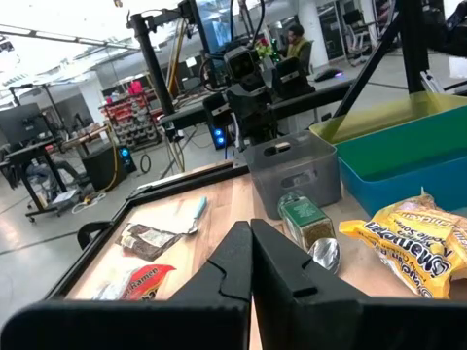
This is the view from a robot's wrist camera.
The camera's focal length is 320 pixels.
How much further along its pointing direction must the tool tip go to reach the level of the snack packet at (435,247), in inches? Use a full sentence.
The gripper's remaining advance to be level with the snack packet at (435,247) is 5.3in.
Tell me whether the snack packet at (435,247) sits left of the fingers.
no
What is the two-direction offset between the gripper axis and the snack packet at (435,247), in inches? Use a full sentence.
Aligning the claw with the snack packet at (435,247) in the gripper frame takes 6.9in to the right and 3.6in down.
